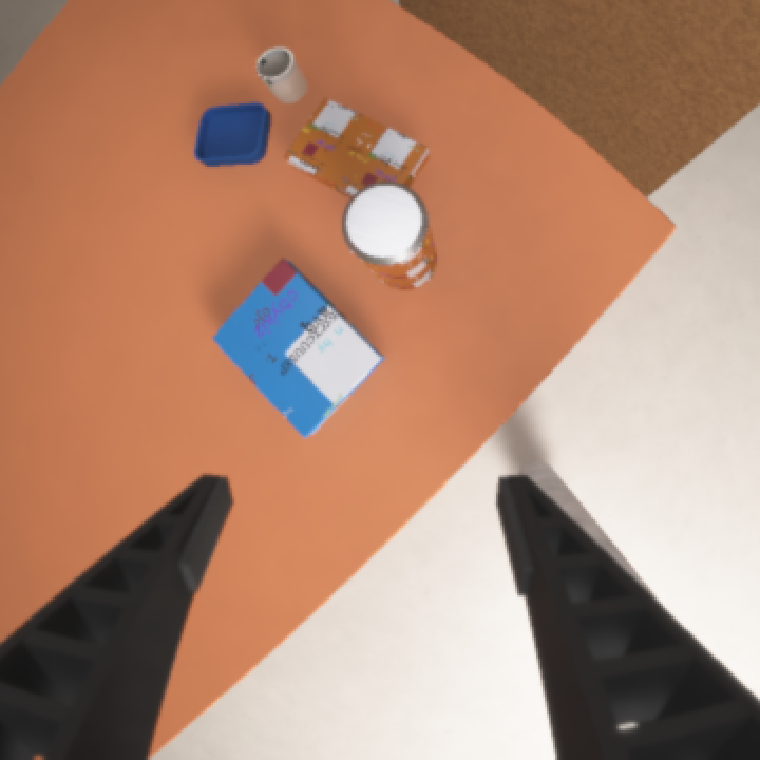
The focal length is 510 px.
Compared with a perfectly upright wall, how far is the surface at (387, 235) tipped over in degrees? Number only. 90
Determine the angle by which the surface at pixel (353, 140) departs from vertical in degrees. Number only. 90
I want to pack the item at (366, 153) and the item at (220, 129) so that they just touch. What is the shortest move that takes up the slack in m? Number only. 0.030
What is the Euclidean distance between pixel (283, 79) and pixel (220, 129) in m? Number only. 0.091
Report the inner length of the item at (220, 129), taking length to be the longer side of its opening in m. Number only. 0.064
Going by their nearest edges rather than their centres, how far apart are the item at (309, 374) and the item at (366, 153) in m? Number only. 0.075
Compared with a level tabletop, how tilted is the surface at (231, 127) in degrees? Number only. 0
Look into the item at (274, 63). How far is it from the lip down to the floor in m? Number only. 0.047
